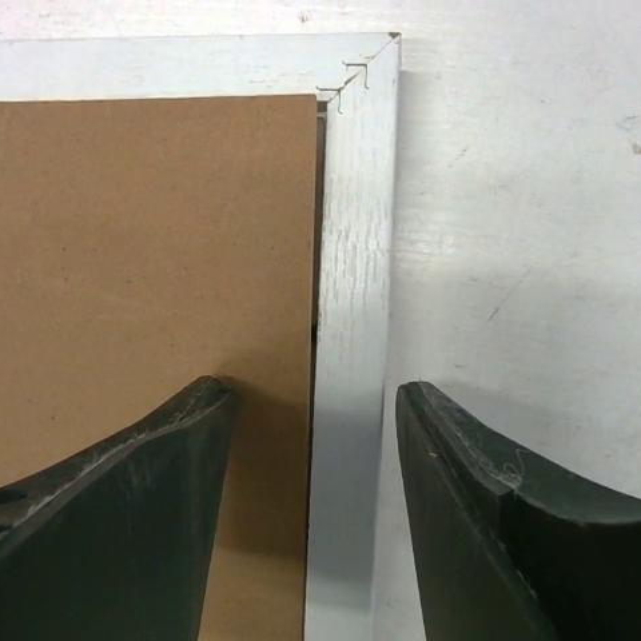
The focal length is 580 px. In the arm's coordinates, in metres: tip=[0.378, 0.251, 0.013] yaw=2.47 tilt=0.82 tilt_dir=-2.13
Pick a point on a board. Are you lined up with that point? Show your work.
Board: pixel (28, 241)
Spot straight below the gripper: (312, 388)
Offset right in the picture ~ -0.081 m
Offset up in the picture ~ 0.039 m
Picture right, in the arm's axes = (cos(yaw), sin(yaw)) = (cos(2.47), sin(2.47)) = (-0.783, 0.622)
Picture up, in the arm's axes = (-sin(yaw), cos(yaw)) = (-0.622, -0.783)
Move = offset right * picture right + offset up * picture up = -0.081 * (-0.783, 0.622) + 0.039 * (-0.622, -0.783) = (0.039, -0.081) m
New position = tip + move = (0.378, 0.251) + (0.039, -0.081) = (0.417, 0.170) m
Distance to move = sqrt(0.039**2 + (-0.081)**2) = 0.090 m
Lined up (within 0.02 m)? 0.090 >= 0.02, so no
